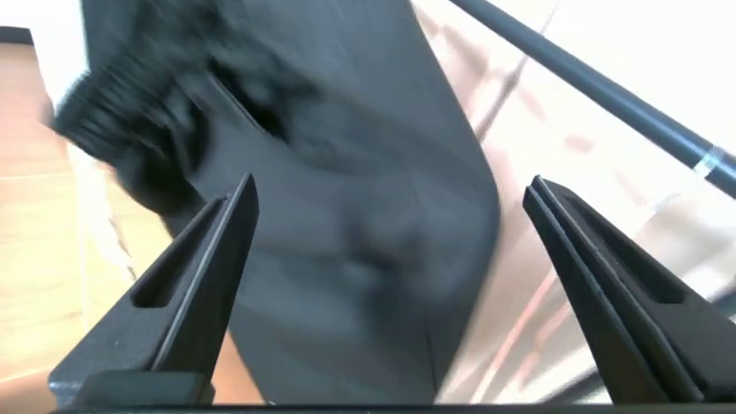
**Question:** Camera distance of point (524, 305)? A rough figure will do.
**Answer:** around 80 centimeters

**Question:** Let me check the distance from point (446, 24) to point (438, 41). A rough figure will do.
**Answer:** around 4 centimeters

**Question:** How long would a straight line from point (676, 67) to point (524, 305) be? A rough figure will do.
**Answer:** around 52 centimeters

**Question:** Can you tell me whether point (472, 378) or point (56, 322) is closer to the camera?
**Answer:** point (472, 378)

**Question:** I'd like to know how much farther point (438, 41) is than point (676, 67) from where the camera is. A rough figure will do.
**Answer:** around 33 centimeters

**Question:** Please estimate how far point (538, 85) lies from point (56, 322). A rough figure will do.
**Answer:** around 148 centimeters

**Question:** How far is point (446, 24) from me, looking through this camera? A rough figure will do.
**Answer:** around 79 centimeters

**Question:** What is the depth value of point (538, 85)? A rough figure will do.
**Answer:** around 65 centimeters

